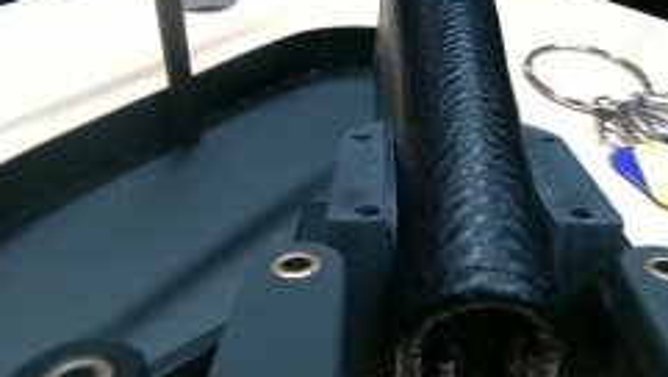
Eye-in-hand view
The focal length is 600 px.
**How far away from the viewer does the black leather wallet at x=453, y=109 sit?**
0.090 metres.

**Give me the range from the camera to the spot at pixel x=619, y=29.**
0.457 metres.

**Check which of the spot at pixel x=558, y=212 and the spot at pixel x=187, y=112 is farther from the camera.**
The spot at pixel x=187, y=112.

